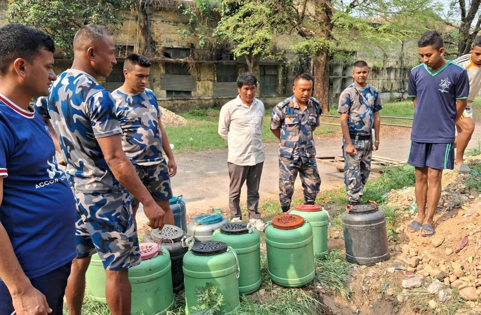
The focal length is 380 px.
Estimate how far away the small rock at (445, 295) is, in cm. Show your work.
Edges: (437, 294), (452, 294)
Actual size ≈ 13.0 cm
Size in pixels = 452 - 437 = 15 px
Depth = focal length × actual size / size in pixels = 380 × 13.0 / 15 = 329.3 cm
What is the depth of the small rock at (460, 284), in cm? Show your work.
Edges: (453, 287), (465, 281)
Actual size ≈ 12.4 cm
Size in pixels = √((465 - 453)² + (287 - 281)²) = 13 px
Depth = focal length × actual size / size in pixels = 380 × 12.4 / 13 = 362.5 cm
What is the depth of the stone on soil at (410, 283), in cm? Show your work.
Edges: (401, 285), (422, 280)
Actual size ≈ 19.7 cm
Size in pixels = √((422 - 401)² + (285 - 280)²) = 22 px
Depth = focal length × actual size / size in pixels = 380 × 19.7 / 22 = 340.3 cm
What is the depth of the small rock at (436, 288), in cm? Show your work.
Edges: (441, 282), (430, 293)
Actual size ≈ 14.0 cm
Size in pixels = √((441 - 430)² + (293 - 282)²) = 16 px
Depth = focal length × actual size / size in pixels = 380 × 14.0 / 16 = 332.5 cm
